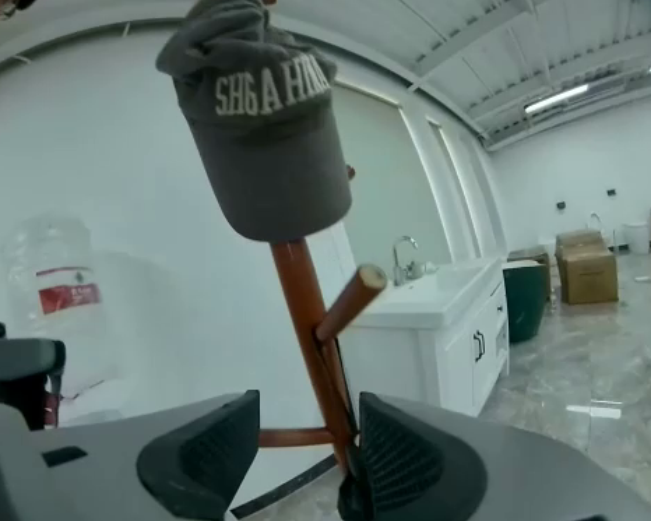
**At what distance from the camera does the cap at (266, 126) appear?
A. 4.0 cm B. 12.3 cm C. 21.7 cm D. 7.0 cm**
B

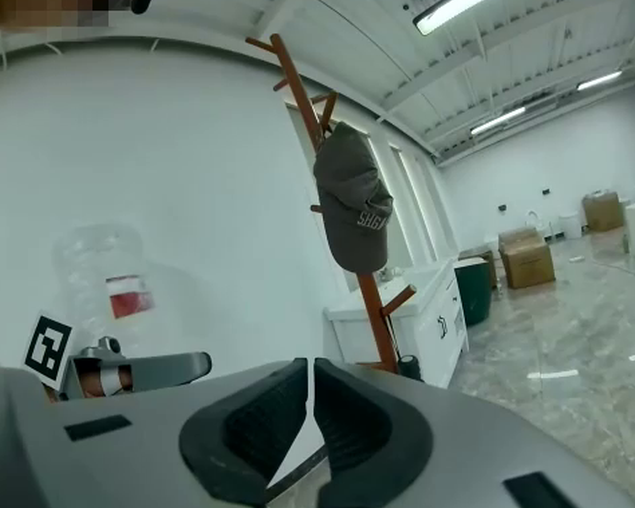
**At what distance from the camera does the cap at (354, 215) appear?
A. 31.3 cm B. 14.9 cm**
A

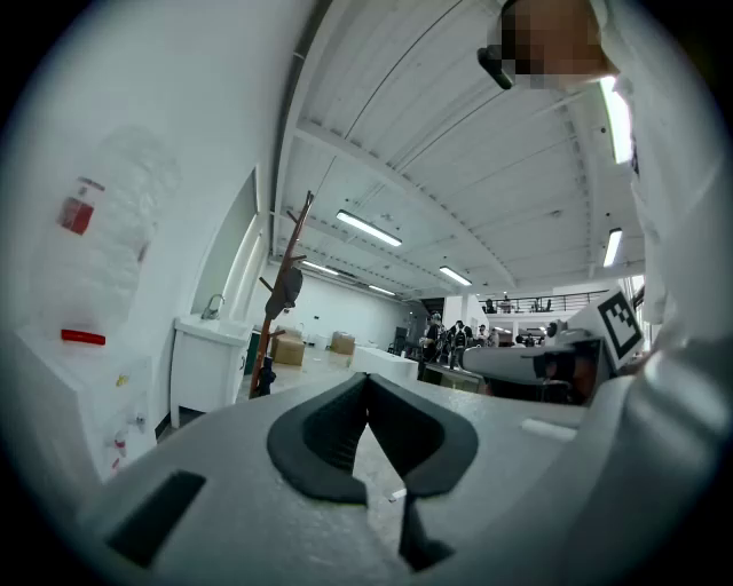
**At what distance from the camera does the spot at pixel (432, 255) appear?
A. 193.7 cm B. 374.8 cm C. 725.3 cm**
B

